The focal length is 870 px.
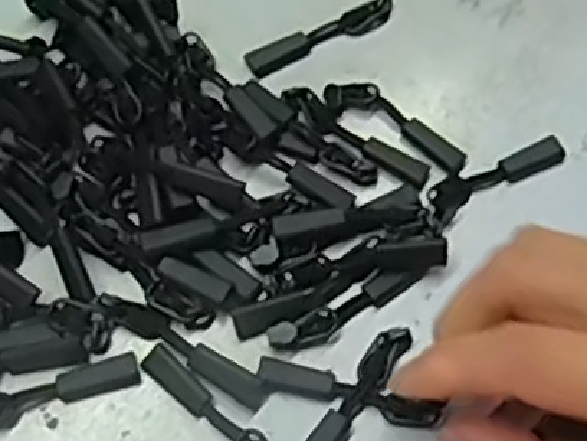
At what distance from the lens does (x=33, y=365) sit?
269 millimetres

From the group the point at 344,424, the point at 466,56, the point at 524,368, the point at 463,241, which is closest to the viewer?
the point at 524,368

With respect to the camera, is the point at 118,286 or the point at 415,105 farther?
the point at 415,105

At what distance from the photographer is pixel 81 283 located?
27.3 centimetres

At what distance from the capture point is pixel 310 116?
301 mm

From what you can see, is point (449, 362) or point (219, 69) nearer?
point (449, 362)

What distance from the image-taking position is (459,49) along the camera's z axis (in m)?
0.320

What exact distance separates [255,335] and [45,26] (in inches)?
5.38

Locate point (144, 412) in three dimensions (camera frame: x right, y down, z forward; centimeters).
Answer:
(-4.4, 5.8, 26.3)

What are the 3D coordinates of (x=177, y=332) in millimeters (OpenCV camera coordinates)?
(-35, 35, 272)

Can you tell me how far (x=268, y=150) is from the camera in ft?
0.970

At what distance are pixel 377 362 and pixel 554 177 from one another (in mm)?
93

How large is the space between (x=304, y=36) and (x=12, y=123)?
0.105m

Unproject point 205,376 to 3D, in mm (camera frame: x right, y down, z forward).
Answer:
(-26, 47, 264)

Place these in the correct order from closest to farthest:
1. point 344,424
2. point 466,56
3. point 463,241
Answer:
point 344,424 < point 463,241 < point 466,56

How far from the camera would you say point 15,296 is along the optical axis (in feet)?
0.873

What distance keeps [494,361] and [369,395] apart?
57 millimetres

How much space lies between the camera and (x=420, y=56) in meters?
0.317

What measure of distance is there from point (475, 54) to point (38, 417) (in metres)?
0.195

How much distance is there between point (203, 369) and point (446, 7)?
0.165 metres

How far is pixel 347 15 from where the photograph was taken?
12.65 inches

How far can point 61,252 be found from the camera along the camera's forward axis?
0.277 metres

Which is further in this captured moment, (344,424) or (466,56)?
(466,56)
